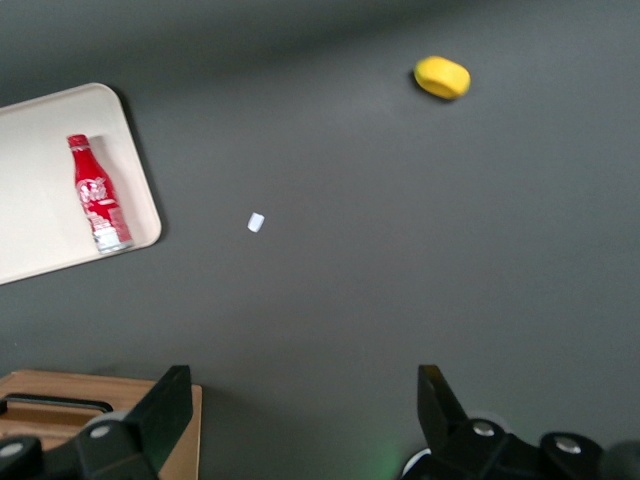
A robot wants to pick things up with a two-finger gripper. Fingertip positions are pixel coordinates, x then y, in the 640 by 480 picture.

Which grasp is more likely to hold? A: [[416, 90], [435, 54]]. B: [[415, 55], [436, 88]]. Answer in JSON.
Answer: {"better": "A", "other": "finger_hits_object"}

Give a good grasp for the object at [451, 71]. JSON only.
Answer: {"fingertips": [[431, 54], [446, 104]]}

